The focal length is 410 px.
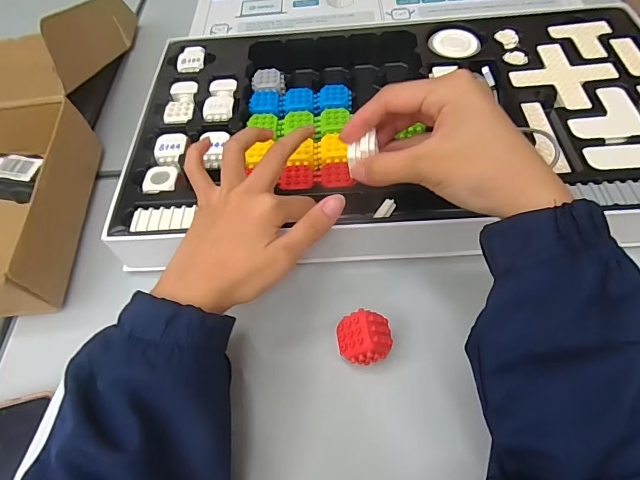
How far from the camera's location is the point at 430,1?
0.59 meters

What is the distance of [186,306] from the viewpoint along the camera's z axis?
0.862ft

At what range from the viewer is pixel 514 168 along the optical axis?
22.1 cm

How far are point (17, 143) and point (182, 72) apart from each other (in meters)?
0.23

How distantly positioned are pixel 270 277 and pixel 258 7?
0.49 meters

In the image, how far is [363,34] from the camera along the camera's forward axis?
1.584ft

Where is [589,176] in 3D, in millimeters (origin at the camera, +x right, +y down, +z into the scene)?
(230, -54, 351)

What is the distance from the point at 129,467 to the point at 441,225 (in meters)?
0.26

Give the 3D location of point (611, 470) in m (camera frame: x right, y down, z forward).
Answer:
(0.140, 0.111, 0.197)

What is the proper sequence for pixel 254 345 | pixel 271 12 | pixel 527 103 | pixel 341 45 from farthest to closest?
pixel 271 12
pixel 341 45
pixel 527 103
pixel 254 345

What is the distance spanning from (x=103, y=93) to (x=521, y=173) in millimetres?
514

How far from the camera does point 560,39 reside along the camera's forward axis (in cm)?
44.8

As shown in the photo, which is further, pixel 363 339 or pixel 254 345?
pixel 254 345

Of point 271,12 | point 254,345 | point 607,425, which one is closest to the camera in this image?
point 607,425

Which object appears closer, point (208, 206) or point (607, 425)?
point (607, 425)

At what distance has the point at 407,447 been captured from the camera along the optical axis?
12.01 inches

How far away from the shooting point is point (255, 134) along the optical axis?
32.0 centimetres

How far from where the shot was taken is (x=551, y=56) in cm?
43.5

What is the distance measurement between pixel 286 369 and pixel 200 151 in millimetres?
186

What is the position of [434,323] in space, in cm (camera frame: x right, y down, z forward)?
(9.3, 6.7, 33.2)

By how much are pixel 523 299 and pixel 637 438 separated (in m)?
0.08

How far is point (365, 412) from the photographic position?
319 mm

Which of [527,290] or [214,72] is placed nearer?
[527,290]
